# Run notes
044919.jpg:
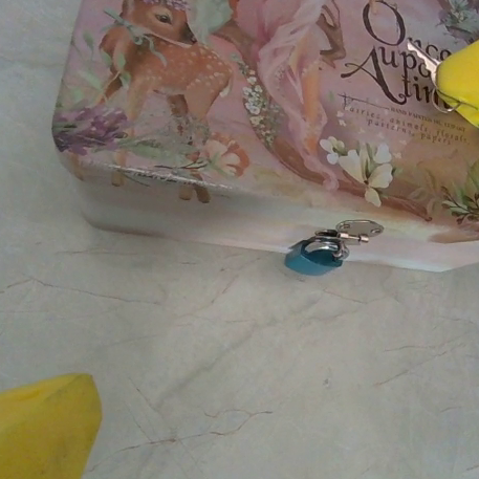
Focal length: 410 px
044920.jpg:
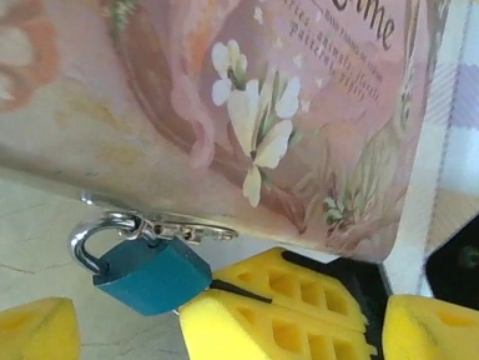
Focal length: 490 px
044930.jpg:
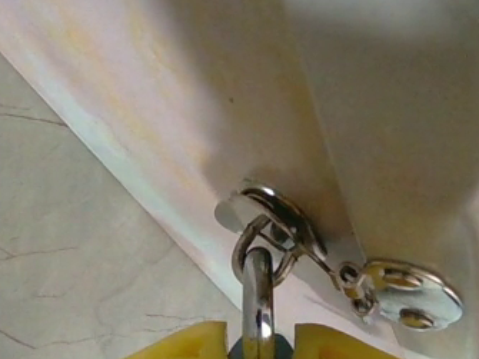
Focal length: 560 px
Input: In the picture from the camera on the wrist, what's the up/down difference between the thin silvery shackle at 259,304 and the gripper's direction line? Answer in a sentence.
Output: Measured in the wrist cam image, the thin silvery shackle at 259,304's vertical distance from the end effector's aim line is 0.016 metres up.
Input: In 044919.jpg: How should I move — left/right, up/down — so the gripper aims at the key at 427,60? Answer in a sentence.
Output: Along its own axes, the gripper should go toward the key at 427,60 by 0.066 metres to the right and 0.062 metres up.
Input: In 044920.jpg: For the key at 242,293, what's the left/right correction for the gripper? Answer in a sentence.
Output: Laterally, the key at 242,293 lies away from the gripper tips by 0.004 metres to the right.
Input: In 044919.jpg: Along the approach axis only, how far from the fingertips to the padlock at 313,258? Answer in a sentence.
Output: The along-axis distance from the fingertips to the padlock at 313,258 works out to 0.113 metres.
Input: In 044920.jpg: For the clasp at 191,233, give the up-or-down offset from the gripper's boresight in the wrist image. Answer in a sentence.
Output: To bring the jaws onto the clasp at 191,233 vertically in the wrist view, the gripper should travel 0.009 metres up.
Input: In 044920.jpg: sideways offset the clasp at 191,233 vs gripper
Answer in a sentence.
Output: The lateral shift required before the jaws line up with the clasp at 191,233 is 0.008 metres to the left.
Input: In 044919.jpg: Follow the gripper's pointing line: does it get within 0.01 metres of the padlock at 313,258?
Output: No.
